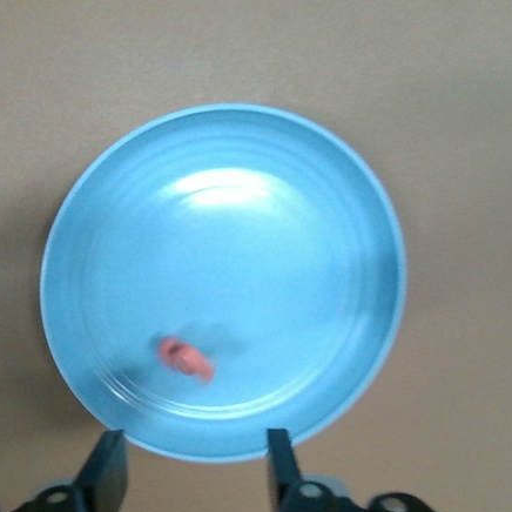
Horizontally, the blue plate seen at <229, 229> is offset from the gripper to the right.
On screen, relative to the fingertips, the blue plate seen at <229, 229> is higher.
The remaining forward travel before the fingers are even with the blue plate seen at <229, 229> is 0.10 meters.
